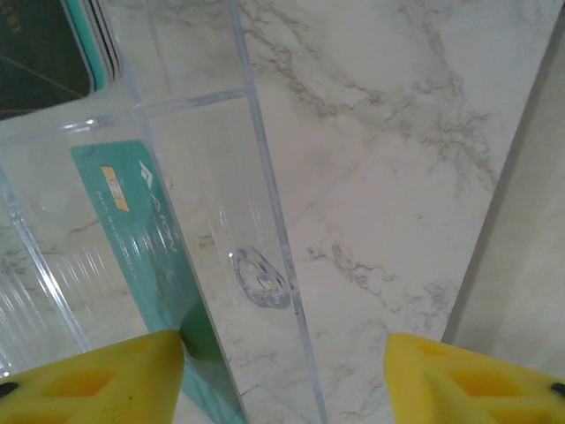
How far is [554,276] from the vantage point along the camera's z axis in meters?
0.326

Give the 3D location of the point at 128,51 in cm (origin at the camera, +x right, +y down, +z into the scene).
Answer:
(-6.2, -6.6, 14.0)

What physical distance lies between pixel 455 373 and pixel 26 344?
0.158 m

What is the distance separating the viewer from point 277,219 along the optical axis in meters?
0.198

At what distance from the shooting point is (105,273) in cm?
15.2

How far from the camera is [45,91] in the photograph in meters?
0.123

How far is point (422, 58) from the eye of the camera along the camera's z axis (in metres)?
0.239

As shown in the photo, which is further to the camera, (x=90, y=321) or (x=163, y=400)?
(x=90, y=321)

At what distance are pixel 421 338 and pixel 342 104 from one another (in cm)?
15.6

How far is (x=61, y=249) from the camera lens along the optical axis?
141mm

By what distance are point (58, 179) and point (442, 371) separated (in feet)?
0.473

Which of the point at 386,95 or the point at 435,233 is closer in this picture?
the point at 386,95

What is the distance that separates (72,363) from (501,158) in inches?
14.69

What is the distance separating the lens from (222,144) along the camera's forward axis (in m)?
0.170

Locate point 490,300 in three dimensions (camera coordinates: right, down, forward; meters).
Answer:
(0.216, 0.089, 0.358)

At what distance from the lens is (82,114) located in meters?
0.135

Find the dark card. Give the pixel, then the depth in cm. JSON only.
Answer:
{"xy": [35, 53], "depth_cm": 11.9}

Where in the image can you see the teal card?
(132, 238)

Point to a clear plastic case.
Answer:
(265,177)

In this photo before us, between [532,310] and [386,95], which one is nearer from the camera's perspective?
[386,95]
